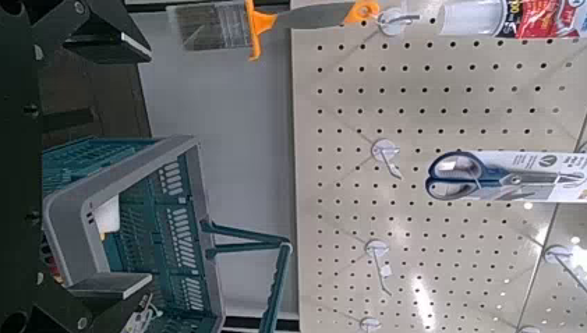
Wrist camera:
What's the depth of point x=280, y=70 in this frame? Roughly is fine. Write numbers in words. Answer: Four hundred sixty-two millimetres
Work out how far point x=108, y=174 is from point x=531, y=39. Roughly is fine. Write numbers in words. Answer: Five hundred two millimetres
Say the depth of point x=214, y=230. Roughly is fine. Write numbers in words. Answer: Four hundred seventeen millimetres
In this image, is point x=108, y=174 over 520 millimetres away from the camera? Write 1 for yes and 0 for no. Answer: 0
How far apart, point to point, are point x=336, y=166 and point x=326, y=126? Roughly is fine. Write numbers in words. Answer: Sixty-five millimetres
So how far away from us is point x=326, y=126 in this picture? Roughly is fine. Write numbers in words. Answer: Four hundred fifty-two millimetres
